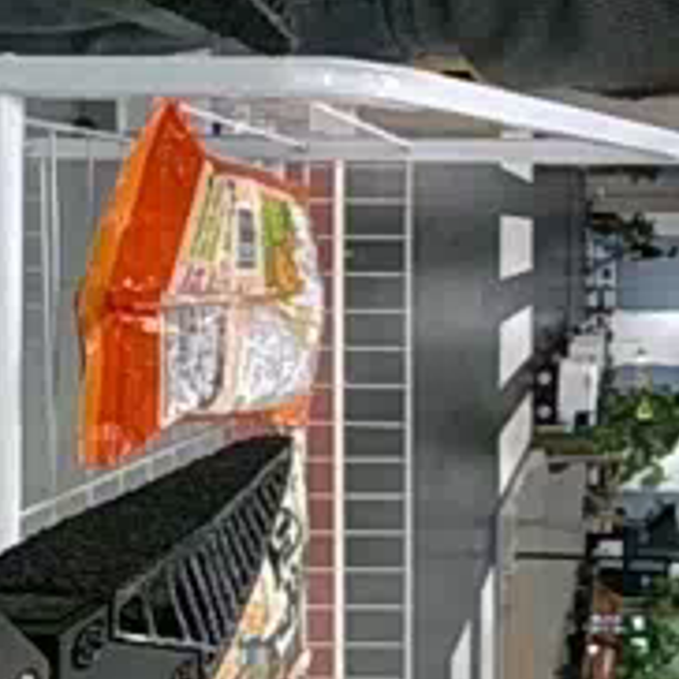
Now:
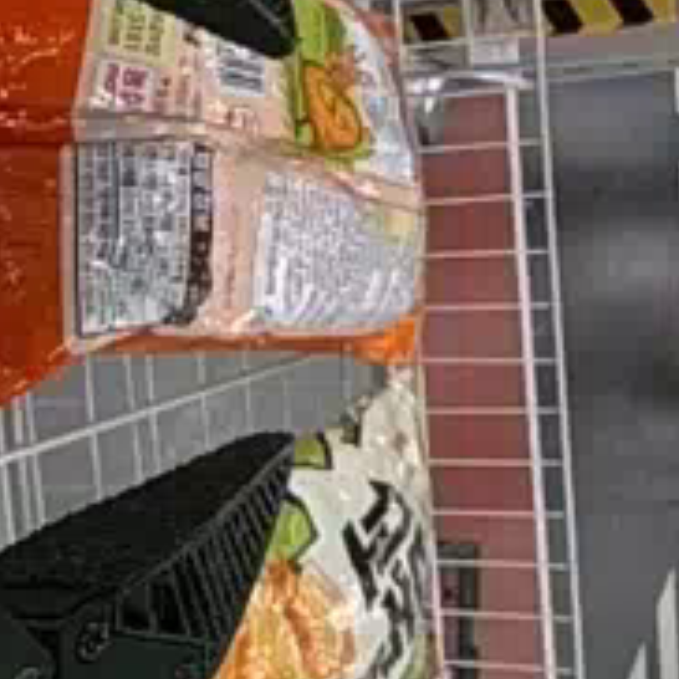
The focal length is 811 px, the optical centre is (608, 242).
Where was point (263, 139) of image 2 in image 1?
[252, 296]
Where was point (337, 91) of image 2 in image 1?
[287, 256]
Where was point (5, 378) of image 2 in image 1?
[129, 440]
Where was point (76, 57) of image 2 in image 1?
[172, 264]
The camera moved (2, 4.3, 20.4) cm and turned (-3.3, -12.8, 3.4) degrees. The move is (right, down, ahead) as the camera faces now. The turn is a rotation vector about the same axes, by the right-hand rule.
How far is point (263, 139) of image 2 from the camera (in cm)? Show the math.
In image 1: (252, 296)
Lens distortion: small
Without the rotation = (252, 296) rotated by (3.3, 12.8, -3.4) degrees = (455, 261)
Disparity in x = 455 - 263 = 192 px
Pixels from centre = 455 - 608 = -153 px
Depth = (focal length * move right - pixels from centre * move ahead) / disparity = (811 * 2 - (-153) * 20.4) / 192 = (1622 - (-3121.2)) / 192 = 4743.2 / 192 = 24.7 cm
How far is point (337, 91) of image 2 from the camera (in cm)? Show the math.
In image 1: (287, 256)
Lens distortion: small
Without the rotation = (287, 256) rotated by (3.3, 12.8, -3.4) degrees = (482, 222)
Disparity in x = 482 - 337 = 145 px
Pixels from centre = 482 - 608 = -126 px
Depth = (focal length * move right - pixels from centre * move ahead) / disparity = (811 * 2 - (-126) * 20.4) / 145 = (1622 - (-2570.4)) / 145 = 4192.4 / 145 = 28.9 cm
